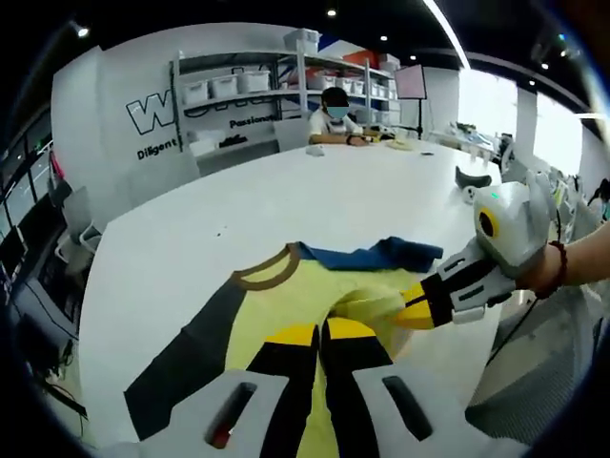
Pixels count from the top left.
Question: If you measured from the camera, would the white table near 286,200 or the blue sleeve near 367,257 be closer?
Answer: the blue sleeve

Question: How far is the grey sleeve near 182,358 from where the picture was taken in metres?
Answer: 0.207 metres

Question: quick check: point 325,85 or point 277,208 closer to cam?
Answer: point 277,208

Question: Tell me: point 187,156 or point 203,124, which is nearer the camera?
Answer: point 187,156

Question: Distance of point 238,81 from the lens in metres?
Answer: 1.685 metres

Question: Estimate depth: point 464,212. [metres]
Answer: 0.494 metres

Question: How long would a straight line from the blue sleeve near 367,257 to the grey sleeve near 182,358 be in metres?
Answer: 0.357 metres

Question: what depth is point 300,230 at
[metres]
Answer: 0.463 metres

